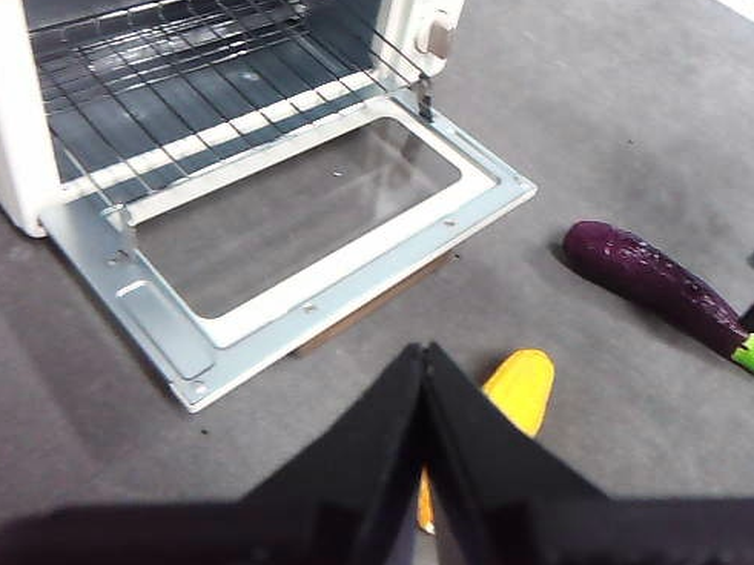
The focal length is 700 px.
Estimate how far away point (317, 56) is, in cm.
61.1
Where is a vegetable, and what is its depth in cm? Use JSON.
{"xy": [518, 387], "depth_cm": 40.6}
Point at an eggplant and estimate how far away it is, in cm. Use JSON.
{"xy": [605, 255], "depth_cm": 51.0}
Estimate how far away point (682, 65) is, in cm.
78.4
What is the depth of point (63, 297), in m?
0.429
